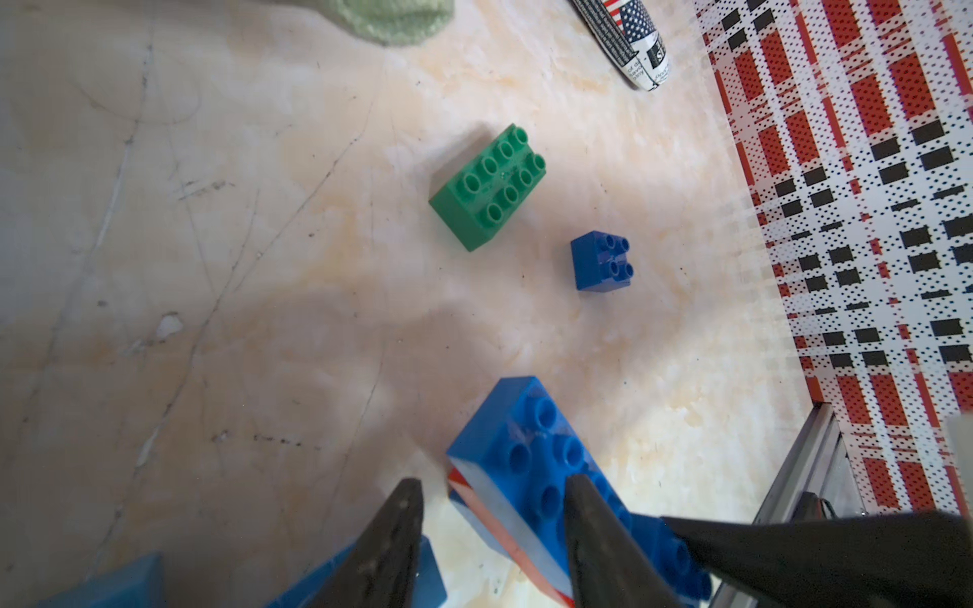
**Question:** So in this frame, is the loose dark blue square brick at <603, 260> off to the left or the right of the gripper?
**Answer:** right

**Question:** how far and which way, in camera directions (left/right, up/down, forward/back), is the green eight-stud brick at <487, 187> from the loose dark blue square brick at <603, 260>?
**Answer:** 71 mm left, then 28 mm up, then 48 mm back

